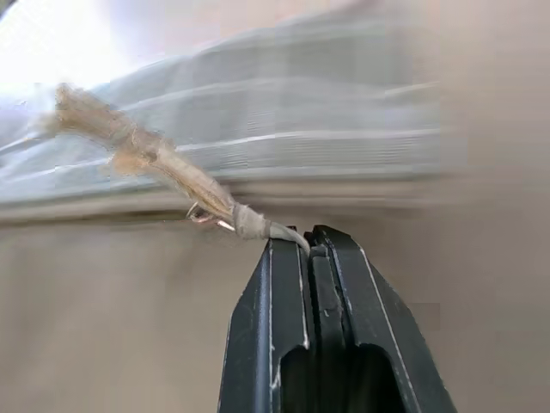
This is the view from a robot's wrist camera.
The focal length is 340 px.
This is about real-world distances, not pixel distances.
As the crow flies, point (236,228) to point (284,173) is 24 mm.
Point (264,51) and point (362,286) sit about 125 mm from each other.
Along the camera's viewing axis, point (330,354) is 60 mm out.
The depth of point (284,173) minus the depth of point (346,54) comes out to -33 mm.
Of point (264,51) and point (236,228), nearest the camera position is point (236,228).
